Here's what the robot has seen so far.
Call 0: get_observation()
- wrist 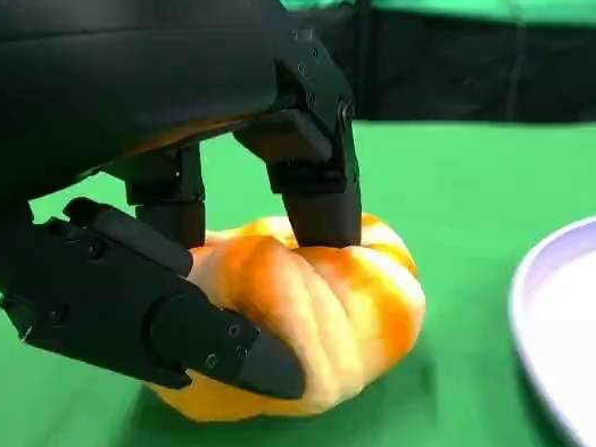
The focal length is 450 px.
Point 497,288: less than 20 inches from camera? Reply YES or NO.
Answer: YES
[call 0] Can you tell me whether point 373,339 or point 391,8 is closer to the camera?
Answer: point 373,339
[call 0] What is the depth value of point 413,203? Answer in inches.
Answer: 11.8 inches
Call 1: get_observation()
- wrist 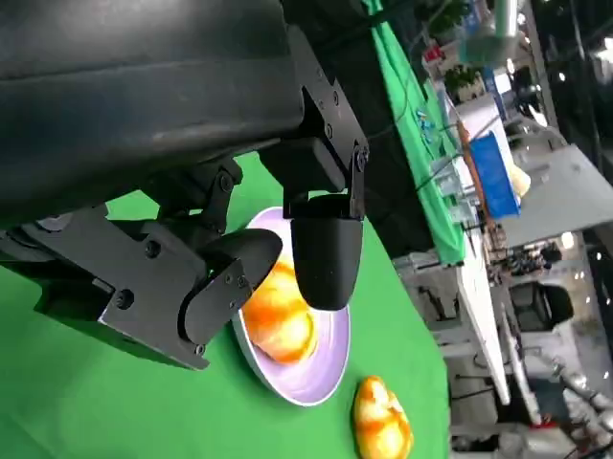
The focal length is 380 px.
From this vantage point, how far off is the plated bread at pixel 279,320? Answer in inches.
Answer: 12.4 inches
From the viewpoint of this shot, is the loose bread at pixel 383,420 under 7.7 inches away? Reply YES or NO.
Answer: NO
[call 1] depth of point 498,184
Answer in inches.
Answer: 40.3 inches
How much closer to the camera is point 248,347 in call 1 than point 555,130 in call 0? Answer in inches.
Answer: 4.8 inches
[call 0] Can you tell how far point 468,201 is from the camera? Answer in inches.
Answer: 11.7 inches
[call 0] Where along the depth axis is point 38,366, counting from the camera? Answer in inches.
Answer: 7.2 inches
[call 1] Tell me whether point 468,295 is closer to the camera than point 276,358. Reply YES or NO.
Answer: NO
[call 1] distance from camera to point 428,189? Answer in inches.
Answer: 38.2 inches
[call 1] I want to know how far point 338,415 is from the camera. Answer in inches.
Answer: 16.5 inches
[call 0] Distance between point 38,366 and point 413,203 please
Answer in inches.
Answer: 9.1 inches
